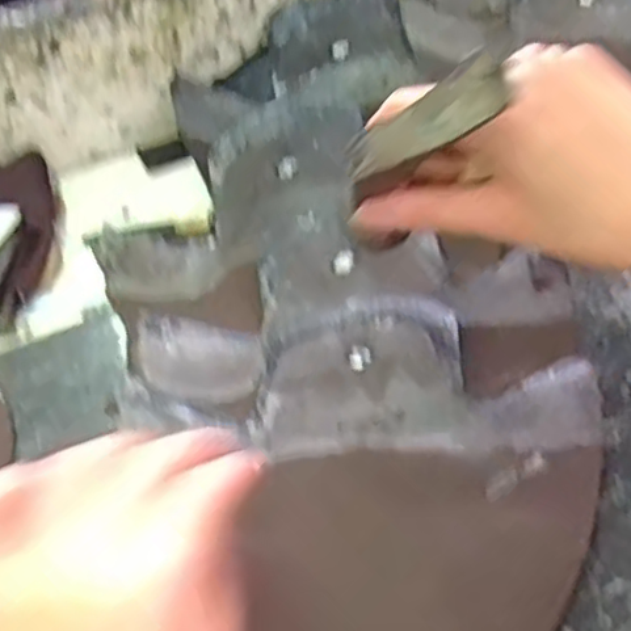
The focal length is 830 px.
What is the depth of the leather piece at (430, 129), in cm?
26.7
